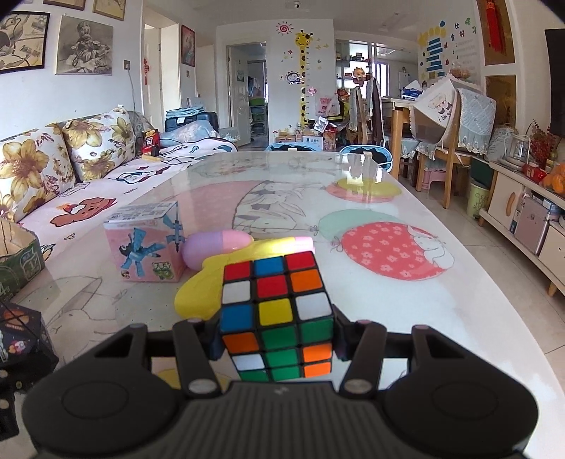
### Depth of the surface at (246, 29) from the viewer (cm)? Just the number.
290.7

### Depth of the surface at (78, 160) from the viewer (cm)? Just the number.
91.8

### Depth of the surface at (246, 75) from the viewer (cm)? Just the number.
392.5

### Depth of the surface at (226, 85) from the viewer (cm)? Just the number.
337.9

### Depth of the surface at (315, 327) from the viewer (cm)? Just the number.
9.8

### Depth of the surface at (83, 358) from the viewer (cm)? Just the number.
5.4

